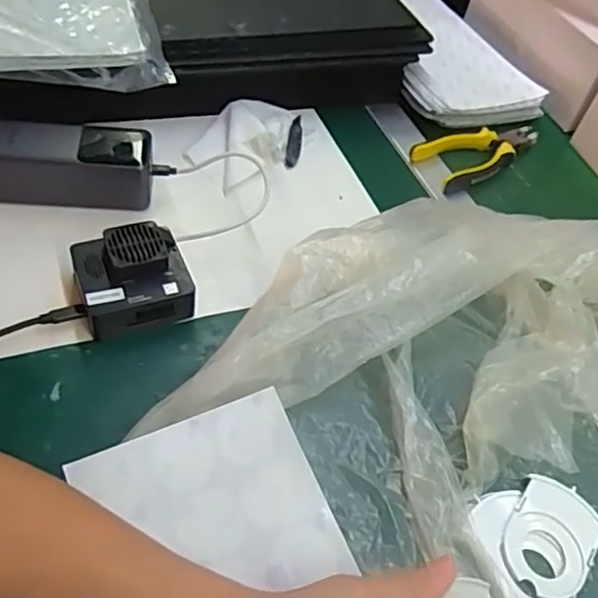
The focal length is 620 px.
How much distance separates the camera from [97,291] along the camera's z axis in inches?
17.27

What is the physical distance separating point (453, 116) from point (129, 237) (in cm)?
39.4

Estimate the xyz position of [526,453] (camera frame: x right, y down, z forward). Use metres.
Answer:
(0.162, 0.110, 0.442)

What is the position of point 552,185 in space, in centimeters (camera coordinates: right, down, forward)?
(28.2, -12.6, 69.3)

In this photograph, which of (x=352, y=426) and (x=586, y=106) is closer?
(x=352, y=426)

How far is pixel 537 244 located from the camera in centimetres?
49.1

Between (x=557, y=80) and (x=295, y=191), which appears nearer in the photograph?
(x=295, y=191)

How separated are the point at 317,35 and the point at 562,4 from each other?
28.0 centimetres

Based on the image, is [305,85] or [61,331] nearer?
[61,331]

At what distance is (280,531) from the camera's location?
1.247ft

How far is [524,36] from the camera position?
751mm

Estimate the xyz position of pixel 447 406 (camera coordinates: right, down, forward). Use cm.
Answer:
(10.9, 7.9, 45.6)

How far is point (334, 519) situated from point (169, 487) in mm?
105

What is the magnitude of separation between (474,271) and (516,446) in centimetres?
13.1

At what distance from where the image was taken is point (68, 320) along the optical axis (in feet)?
1.470

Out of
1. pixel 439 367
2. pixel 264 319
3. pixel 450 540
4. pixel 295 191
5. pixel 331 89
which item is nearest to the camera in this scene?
pixel 450 540

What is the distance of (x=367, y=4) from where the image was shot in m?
0.668

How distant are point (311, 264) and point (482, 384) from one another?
0.149 m

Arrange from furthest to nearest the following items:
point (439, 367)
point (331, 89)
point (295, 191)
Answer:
point (331, 89) → point (295, 191) → point (439, 367)

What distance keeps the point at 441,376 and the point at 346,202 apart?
0.205 meters

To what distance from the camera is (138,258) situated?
1.491 ft

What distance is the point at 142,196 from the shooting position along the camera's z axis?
0.528 m

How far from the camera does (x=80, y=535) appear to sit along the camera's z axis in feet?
1.060
